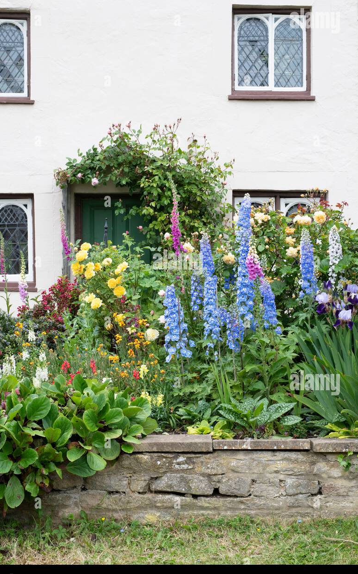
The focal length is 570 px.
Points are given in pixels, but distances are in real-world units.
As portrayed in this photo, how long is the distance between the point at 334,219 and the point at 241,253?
1692mm

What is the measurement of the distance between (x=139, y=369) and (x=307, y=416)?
126 centimetres

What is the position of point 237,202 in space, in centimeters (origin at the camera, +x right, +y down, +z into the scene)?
(84, -123, 828)

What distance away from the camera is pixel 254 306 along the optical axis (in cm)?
415

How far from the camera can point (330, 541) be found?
3.20 meters

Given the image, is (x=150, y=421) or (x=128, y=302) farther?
(x=128, y=302)

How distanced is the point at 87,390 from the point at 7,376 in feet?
1.90

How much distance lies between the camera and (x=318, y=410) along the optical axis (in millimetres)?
3729

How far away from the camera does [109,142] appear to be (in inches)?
315

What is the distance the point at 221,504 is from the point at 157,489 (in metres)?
0.40

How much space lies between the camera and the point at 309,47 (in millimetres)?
8345

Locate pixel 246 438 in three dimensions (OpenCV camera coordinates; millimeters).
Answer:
(426, 951, 3606)

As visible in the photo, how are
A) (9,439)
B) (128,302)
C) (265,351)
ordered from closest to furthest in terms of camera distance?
1. (9,439)
2. (265,351)
3. (128,302)

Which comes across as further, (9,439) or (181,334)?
(181,334)

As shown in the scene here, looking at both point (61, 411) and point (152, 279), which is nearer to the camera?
point (61, 411)

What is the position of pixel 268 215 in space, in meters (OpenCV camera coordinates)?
(0.84, -0.67, 5.34)

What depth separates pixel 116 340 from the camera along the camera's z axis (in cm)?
479

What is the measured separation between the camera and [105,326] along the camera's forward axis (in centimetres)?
504

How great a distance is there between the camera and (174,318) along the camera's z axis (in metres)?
4.06

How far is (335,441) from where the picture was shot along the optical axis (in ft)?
11.3

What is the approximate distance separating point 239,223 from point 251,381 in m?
1.14

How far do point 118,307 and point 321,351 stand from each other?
76.7 inches

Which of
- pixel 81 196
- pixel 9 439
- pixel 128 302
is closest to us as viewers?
pixel 9 439
